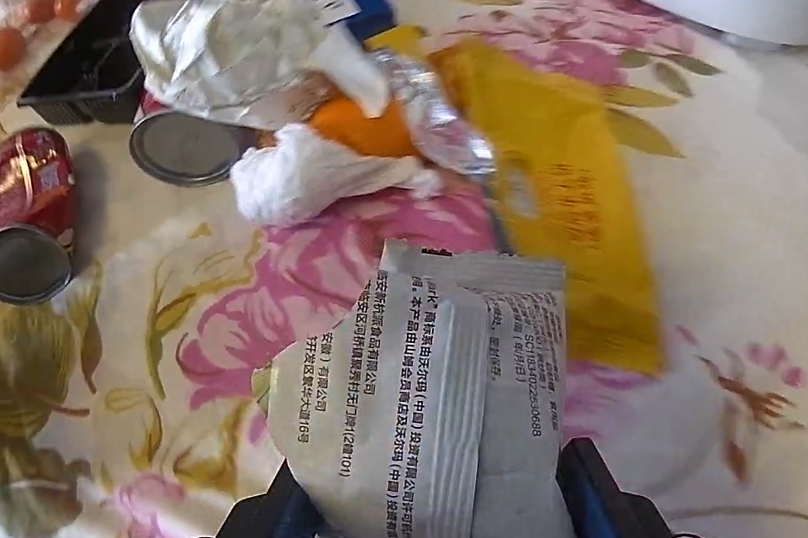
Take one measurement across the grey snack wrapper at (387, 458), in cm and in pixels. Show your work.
Real size ≈ 5.5 cm
Edge pixels: (292, 471), (562, 436)
Size in pixels = √((562 - 292)² + (471 - 436)²) = 272 px
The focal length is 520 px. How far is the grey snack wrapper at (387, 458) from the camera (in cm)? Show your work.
Distance = focal length × real size / size in pixels = 520 × 5.5 / 272 = 10.5 cm
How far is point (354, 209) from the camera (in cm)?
19.9
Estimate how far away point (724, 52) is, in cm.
23.0
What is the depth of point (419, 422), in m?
0.10
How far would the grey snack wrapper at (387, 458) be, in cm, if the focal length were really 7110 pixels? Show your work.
Distance = focal length × real size / size in pixels = 7110 × 5.5 / 272 = 143.8 cm
